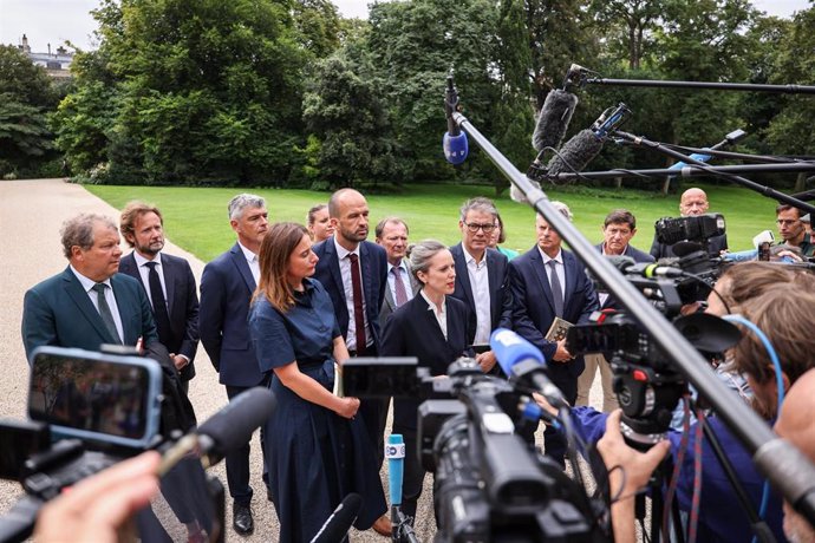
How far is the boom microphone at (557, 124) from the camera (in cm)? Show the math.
Edge pixels: (563, 90), (539, 152)
Physical size across the view ≈ 40.2 cm
Apparent size = √((563 − 539)² + (152 − 90)²) = 66 px
Focal length ≈ 560 px
Depth = focal length × physical size / apparent size = 560 × 40.2 / 66 = 341.1 cm
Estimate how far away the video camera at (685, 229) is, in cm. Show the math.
Edge pixels: (655, 232), (725, 226)
Physical size across the view ≈ 35.7 cm
Apparent size = √((725 − 655)² + (232 − 226)²) = 70 px
Depth = focal length × physical size / apparent size = 560 × 35.7 / 70 = 285.6 cm
